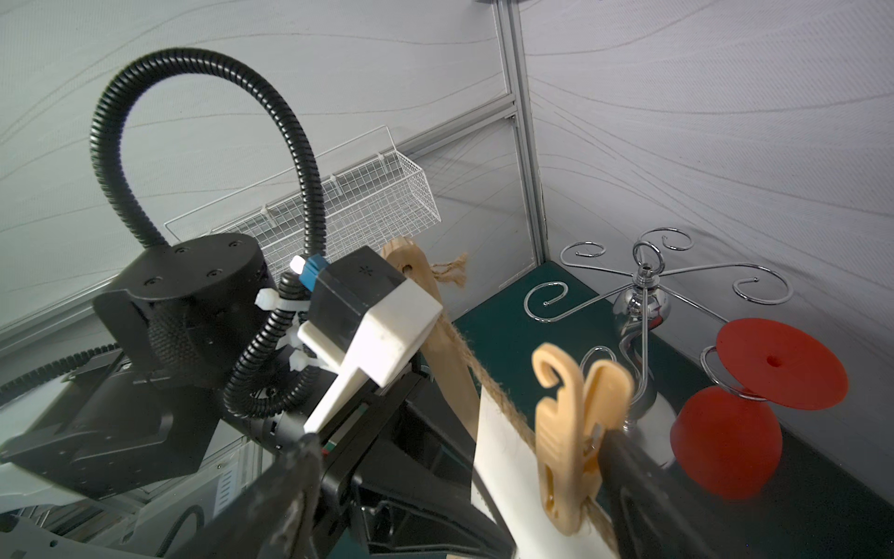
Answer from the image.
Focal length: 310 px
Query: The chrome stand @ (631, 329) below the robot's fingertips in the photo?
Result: no
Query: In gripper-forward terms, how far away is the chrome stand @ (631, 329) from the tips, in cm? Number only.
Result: 22.1
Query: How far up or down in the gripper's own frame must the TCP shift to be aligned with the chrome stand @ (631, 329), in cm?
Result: down by 11.7
